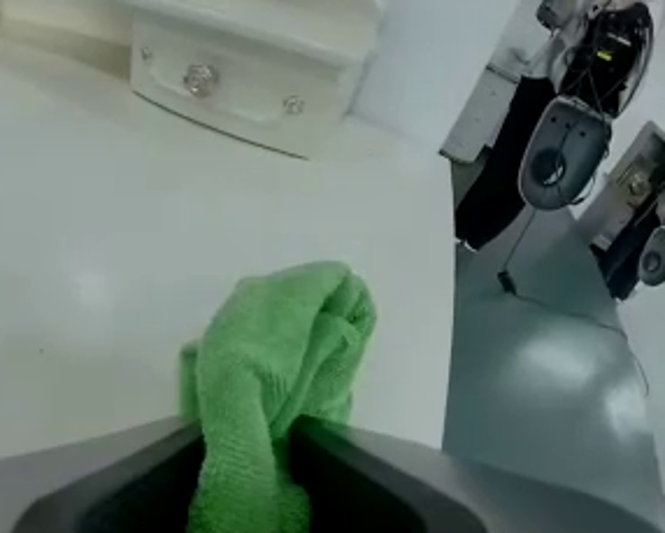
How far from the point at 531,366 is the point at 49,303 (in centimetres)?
188.0

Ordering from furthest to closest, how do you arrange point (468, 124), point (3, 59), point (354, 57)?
point (468, 124) > point (3, 59) > point (354, 57)

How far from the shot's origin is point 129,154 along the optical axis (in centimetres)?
20.0

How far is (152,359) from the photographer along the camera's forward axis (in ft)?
0.42

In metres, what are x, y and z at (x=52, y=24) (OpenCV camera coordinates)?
(-0.365, -0.328, 0.311)

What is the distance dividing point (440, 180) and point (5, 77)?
0.43 m

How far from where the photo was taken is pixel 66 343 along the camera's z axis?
4.60 inches

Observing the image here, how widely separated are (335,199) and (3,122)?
10.27 inches

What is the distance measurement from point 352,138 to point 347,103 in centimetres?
4.4

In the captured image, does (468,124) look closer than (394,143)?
No

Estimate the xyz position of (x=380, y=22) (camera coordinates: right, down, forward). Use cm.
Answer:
(5.0, -21.8, 27.7)

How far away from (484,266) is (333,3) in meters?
1.88

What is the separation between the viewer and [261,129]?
0.789 ft

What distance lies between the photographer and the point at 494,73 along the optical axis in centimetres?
225.3

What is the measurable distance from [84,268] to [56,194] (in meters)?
0.06

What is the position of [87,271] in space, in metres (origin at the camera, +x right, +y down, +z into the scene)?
(-0.115, 0.004, 0.140)

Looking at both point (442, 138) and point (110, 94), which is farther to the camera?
point (442, 138)

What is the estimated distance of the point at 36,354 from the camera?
0.11 metres

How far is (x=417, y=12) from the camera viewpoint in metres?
0.29

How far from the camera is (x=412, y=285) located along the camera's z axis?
8.51 inches

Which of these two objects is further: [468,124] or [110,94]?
[468,124]

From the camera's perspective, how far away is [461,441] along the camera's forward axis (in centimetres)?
122.3

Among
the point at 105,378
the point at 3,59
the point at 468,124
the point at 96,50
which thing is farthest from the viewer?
the point at 468,124
